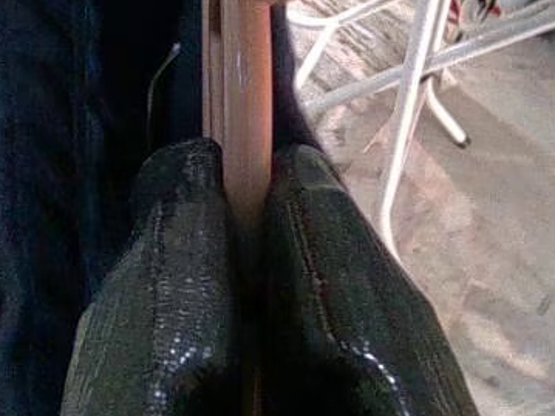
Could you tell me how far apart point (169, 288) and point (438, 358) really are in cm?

Approx. 2.6 centimeters

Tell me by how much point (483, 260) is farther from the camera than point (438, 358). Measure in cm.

Approx. 124.2 centimeters

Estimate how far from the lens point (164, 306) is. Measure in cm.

Approx. 6.1 centimeters

